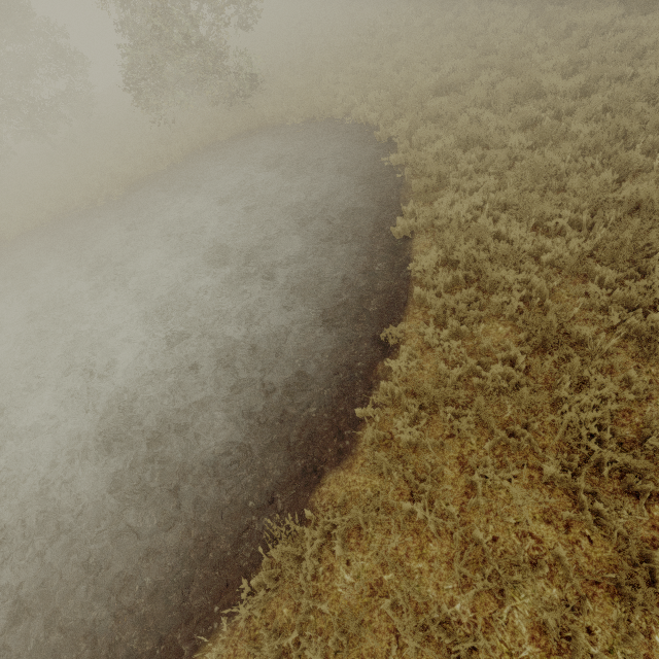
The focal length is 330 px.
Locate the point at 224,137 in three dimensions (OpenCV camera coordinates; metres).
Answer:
(-4.72, -8.67, 14.88)

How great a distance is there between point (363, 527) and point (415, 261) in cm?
504

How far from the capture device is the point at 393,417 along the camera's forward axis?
5094 millimetres

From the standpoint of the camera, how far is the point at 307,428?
543 centimetres

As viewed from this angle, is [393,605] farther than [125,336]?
No

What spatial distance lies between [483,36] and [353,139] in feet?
21.8

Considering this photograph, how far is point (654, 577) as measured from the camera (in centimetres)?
329

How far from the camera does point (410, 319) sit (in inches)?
240

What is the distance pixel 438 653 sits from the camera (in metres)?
3.46

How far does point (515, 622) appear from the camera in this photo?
3.43m

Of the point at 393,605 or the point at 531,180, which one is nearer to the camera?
the point at 393,605

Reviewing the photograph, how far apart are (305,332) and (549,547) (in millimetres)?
4867

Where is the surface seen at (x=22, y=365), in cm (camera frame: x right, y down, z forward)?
(-853, 99, 914)

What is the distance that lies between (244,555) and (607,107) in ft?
38.6

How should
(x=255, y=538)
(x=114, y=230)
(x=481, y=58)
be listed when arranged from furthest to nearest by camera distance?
(x=114, y=230) > (x=481, y=58) > (x=255, y=538)

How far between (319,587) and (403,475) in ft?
5.59

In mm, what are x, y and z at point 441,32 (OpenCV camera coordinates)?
(4842, -12875, 14281)

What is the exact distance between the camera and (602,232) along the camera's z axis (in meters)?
5.43

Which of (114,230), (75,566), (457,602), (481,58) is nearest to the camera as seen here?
(457,602)

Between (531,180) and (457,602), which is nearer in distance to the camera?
(457,602)

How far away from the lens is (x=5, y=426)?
780 cm

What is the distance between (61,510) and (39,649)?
195cm

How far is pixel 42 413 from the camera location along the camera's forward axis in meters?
7.70
